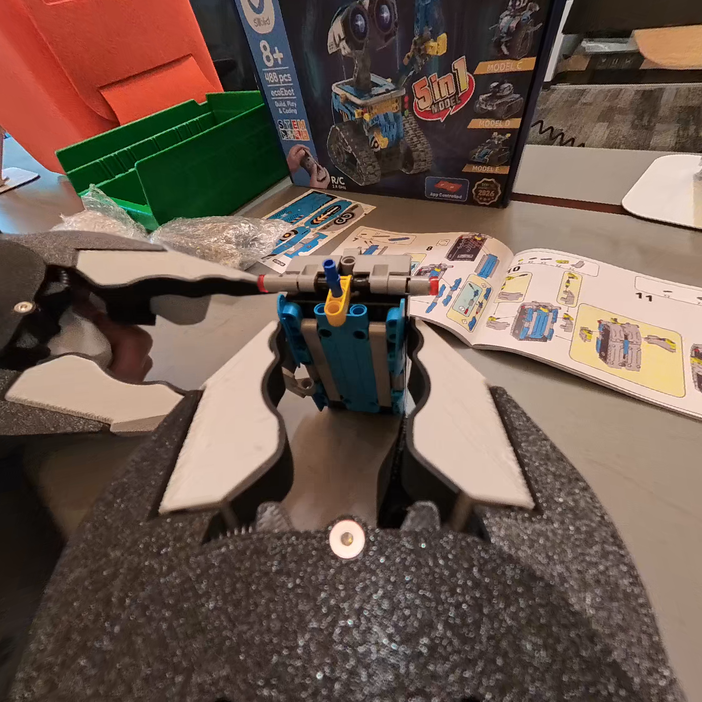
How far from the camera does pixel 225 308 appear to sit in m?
0.30

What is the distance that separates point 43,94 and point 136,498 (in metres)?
0.67

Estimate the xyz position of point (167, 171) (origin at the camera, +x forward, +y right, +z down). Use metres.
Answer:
(0.344, -0.214, -0.210)

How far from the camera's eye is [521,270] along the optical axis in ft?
0.86

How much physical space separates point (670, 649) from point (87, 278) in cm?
31.2

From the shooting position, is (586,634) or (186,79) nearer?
(586,634)

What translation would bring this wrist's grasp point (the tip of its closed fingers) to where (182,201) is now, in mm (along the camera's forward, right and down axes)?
(222, -213, -175)

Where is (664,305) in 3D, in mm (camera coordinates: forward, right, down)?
(226, 240, -35)

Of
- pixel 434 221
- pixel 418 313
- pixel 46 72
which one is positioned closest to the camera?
pixel 418 313

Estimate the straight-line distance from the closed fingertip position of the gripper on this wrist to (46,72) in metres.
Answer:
0.61

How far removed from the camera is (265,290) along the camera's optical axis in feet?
0.44

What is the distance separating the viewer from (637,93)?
2355mm

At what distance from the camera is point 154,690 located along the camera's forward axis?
0.121 ft

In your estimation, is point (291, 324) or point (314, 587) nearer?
point (314, 587)

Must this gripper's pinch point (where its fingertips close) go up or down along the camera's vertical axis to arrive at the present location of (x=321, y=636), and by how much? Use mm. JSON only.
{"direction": "down", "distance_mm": 55}

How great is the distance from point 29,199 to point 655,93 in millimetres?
3875

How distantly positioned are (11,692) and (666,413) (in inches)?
14.16

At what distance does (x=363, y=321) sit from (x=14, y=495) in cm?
26.1

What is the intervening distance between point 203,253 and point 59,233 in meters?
0.16

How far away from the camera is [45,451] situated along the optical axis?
225 millimetres

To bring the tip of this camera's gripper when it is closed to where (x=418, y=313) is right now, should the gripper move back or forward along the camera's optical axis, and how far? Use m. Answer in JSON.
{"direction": "forward", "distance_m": 0.089}

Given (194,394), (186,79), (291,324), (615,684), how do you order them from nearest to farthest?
1. (615,684)
2. (194,394)
3. (291,324)
4. (186,79)

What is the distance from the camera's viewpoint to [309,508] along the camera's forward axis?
0.575 feet

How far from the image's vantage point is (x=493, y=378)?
0.21 meters

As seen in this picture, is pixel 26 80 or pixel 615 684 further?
pixel 26 80

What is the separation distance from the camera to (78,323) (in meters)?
0.15

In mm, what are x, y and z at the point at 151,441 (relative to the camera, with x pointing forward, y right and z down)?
(74, -50, 23)
